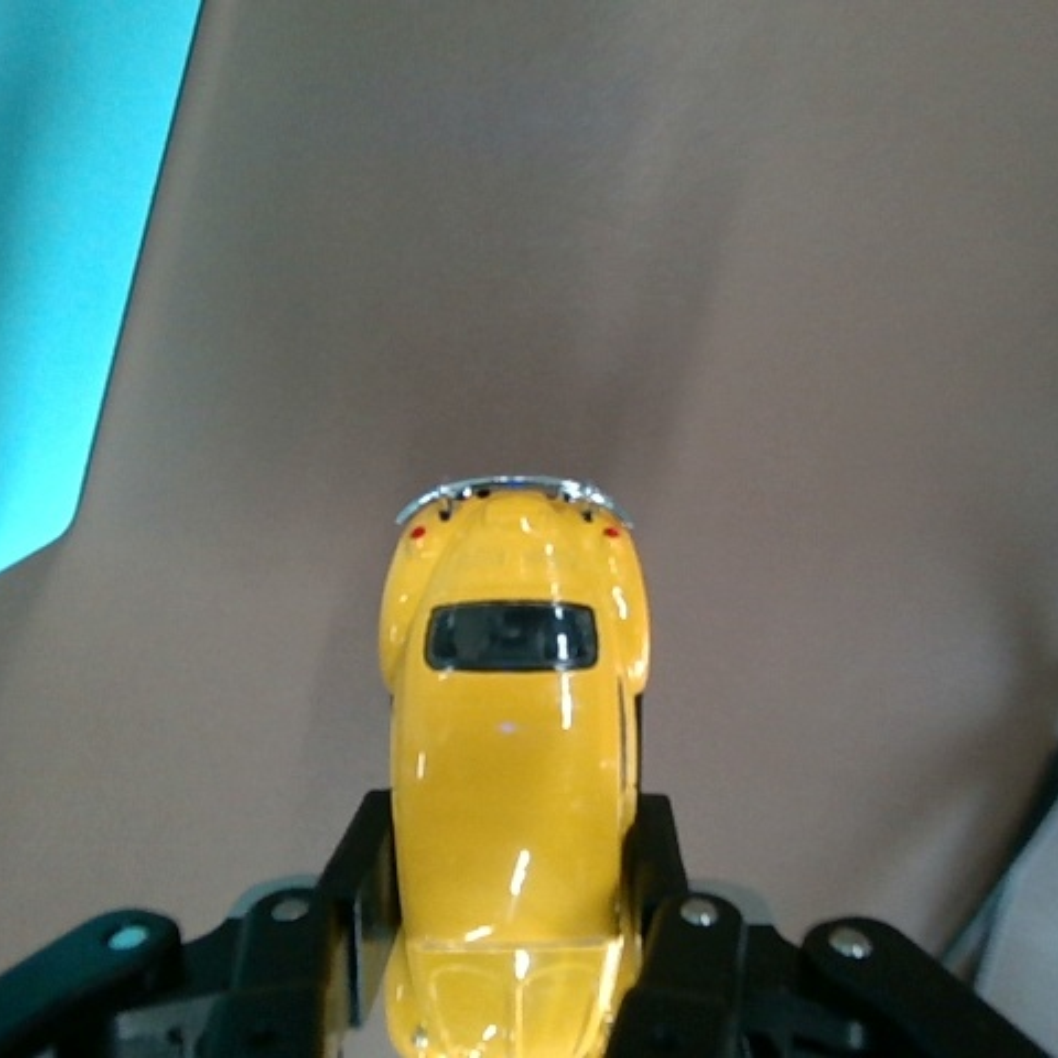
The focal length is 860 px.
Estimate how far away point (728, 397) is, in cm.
23.8
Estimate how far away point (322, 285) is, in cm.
21.7
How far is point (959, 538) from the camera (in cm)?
25.6
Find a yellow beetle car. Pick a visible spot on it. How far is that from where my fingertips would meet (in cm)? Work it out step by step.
Where the fingertips would meet: pixel (522, 843), depth ≈ 16.4 cm
Yellow beetle car: pixel (516, 622), depth ≈ 13.9 cm
Forward = object depth - fingertip depth = 13.9 - 16.4 = -2.5 cm
Right of the fingertips ≈ 0.1 cm
Down from the fingertips ≈ -4.5 cm
Distance = sqrt(forward^2 + right^2 + down^2) = sqrt((-2.5)^2 + 0.1^2 + (-4.5)^2) = 5.1 cm
